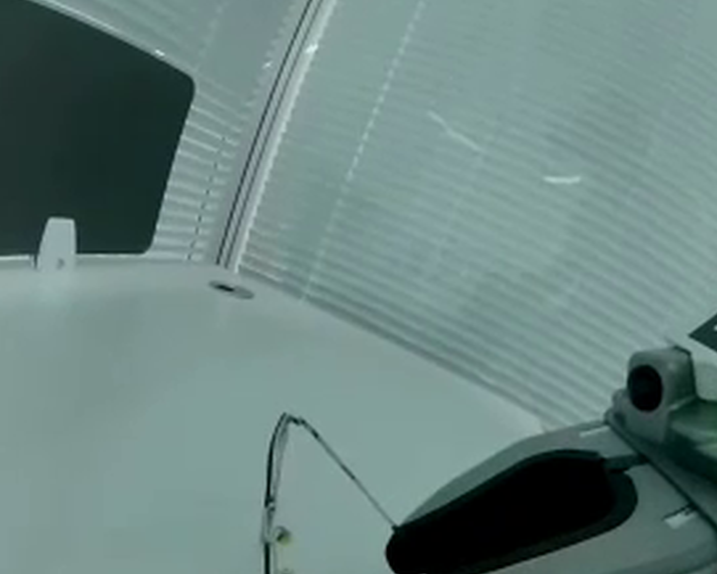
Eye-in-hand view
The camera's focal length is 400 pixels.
Q1. The point at (414, 186) from the point at (279, 440), distance? [inches] Roughly is fine.
A1. 21 inches

Q2. Given the point at (440, 287) and the point at (255, 369), return the one closer to the camera.
A2. the point at (255, 369)

Q3. In terms of depth, which comes first from the camera: the point at (361, 318) or the point at (279, 440)?
A3. the point at (279, 440)

Q4. Find the depth of the point at (414, 186). [inches] Roughly is fine.
A4. 27 inches

Q5. Estimate the camera's range to the point at (466, 149). [inches] Roughly is fine.
A5. 26 inches

Q6. Distance from the point at (255, 369) to the point at (218, 321)? [inches] Roughly is fine.
A6. 4 inches

Q7. In this picture, how far from the camera is the point at (218, 321)? [inches] Roughly is fine.
A7. 17 inches

Q8. Roughly how far is the point at (466, 149) from the point at (361, 318) in the actual scene? [inches] Roughly is fine.
A8. 13 inches

